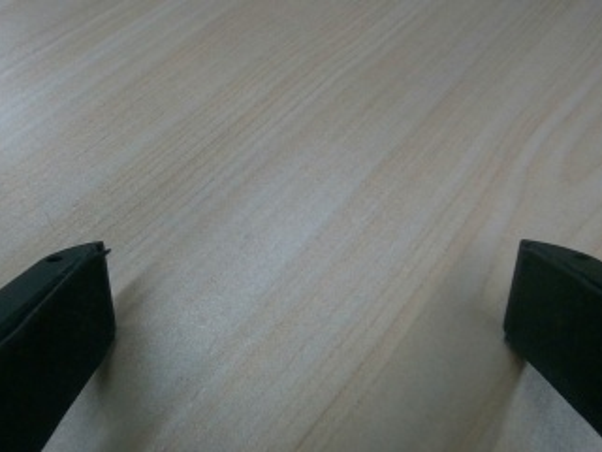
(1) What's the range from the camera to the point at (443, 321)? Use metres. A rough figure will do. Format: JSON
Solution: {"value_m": 0.10}
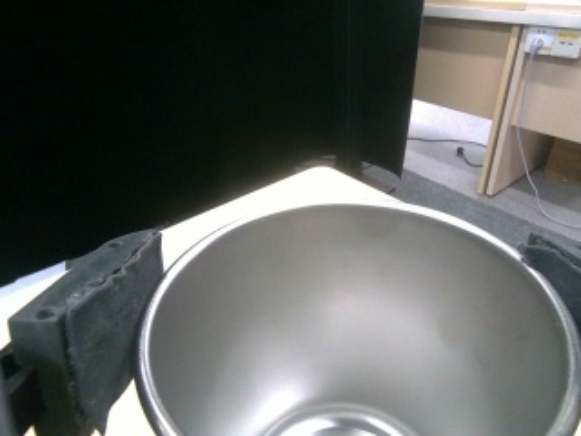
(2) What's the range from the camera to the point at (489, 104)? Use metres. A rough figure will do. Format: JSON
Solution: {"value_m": 1.54}
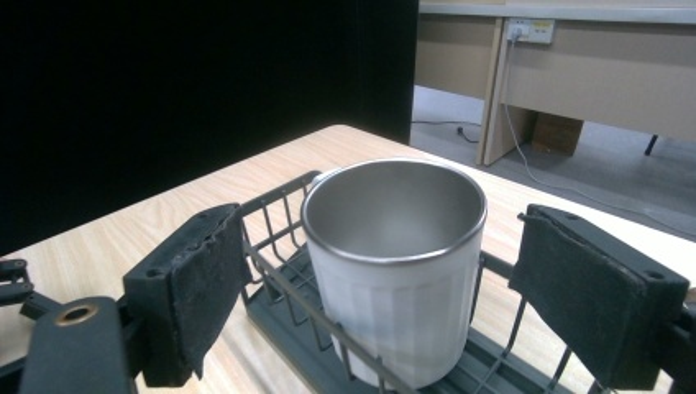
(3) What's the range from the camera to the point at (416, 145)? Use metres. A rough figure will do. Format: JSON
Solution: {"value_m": 2.05}
